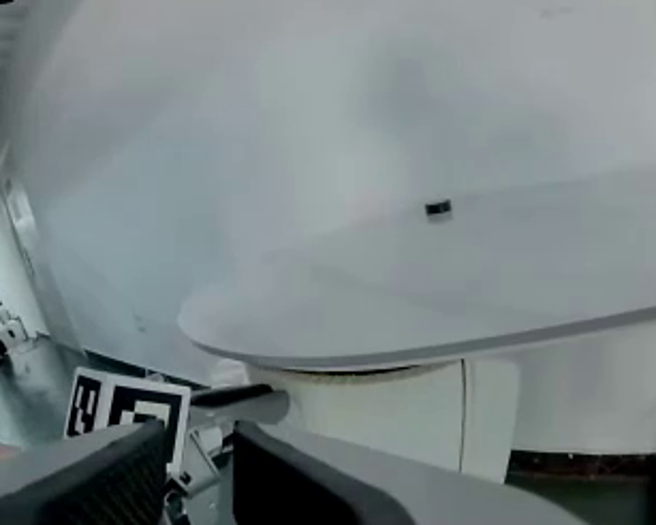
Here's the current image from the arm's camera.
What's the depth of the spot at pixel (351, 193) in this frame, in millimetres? 832 millimetres.
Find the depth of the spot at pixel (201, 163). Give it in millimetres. 990 millimetres from the camera.
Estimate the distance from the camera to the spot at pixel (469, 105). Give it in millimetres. Around 664 millimetres.
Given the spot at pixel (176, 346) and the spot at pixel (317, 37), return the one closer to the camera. The spot at pixel (317, 37), I think.
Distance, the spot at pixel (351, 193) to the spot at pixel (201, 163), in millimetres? Approximately 517 millimetres.
